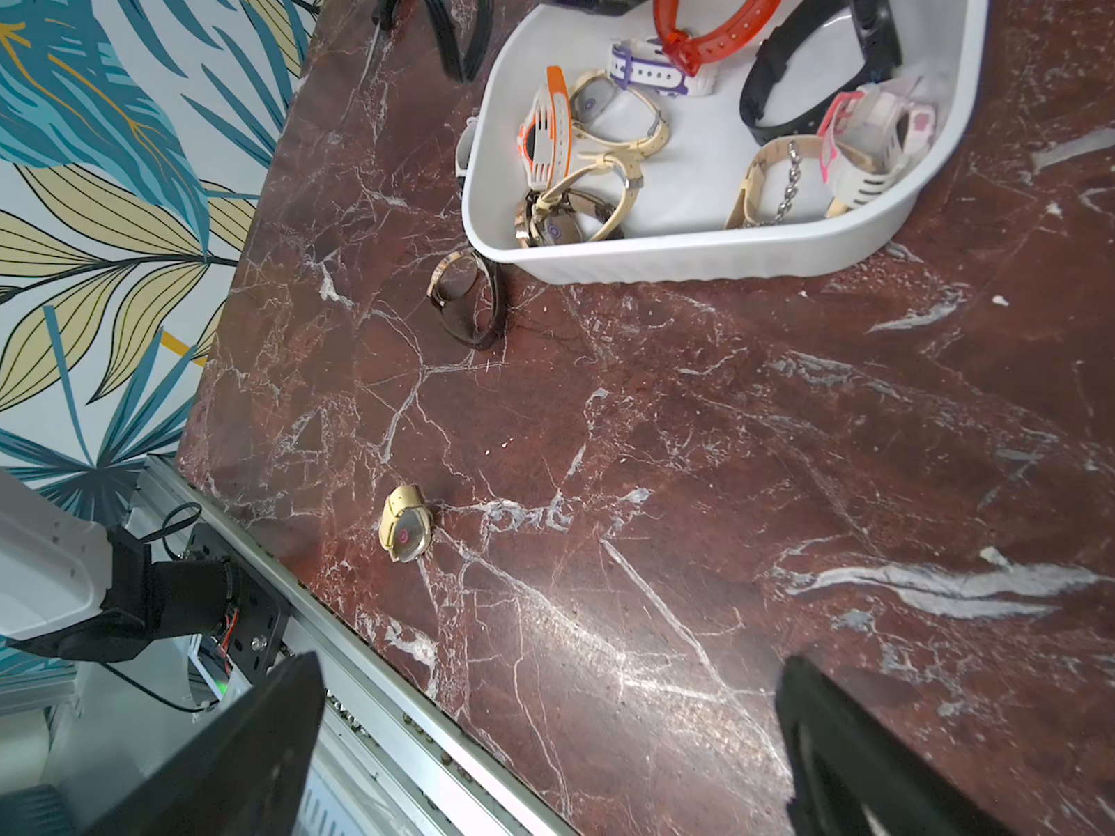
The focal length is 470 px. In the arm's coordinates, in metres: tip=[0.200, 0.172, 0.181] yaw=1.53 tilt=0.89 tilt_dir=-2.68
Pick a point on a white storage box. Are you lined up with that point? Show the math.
White storage box: at (679, 245)
Where the gripper would land if lowered vertically: (717, 609)
Gap right in the image ≈ 0.012 m (measured parallel to the ground, though from here the point appears left of the landing spot)
Gap up in the image ≈ 0.150 m
Image right, in the arm's axes = (cos(yaw), sin(yaw)) = (cos(1.53), sin(1.53)) = (0.041, 0.999)
Image up, in the arm's axes = (-sin(yaw), cos(yaw)) = (-0.999, 0.041)
Move = gap right × image right + gap up × image up = 0.012 × (0.041, 0.999) + 0.150 × (-0.999, 0.041) = (-0.149, 0.018) m
Goal = tip + move = (0.200, 0.172) + (-0.149, 0.018) = (0.051, 0.190) m
Distance to move = √((-0.149)² + 0.018²) = 0.150 m
Lined up (within 0.02 m)? 0.150 ≥ 0.02, so no
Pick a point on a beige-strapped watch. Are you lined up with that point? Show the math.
Beige-strapped watch: at (595, 88)
Where the gripper would land if lowered vertically: (717, 609)
Gap right in the image ≈ -0.042 m
Gap up in the image ≈ 0.302 m
Image right, in the arm's axes = (cos(yaw), sin(yaw)) = (cos(1.53), sin(1.53)) = (0.041, 0.999)
Image up, in the arm's axes = (-sin(yaw), cos(yaw)) = (-0.999, 0.041)
Move = gap right × image right + gap up × image up = -0.042 × (0.041, 0.999) + 0.302 × (-0.999, 0.041) = (-0.303, -0.030) m
Goal = tip + move = (0.200, 0.172) + (-0.303, -0.030) = (-0.103, 0.142) m
Distance to move = √((-0.303)² + (-0.030)²) = 0.304 m
Lined up (within 0.02 m)? 0.304 ≥ 0.02, so no
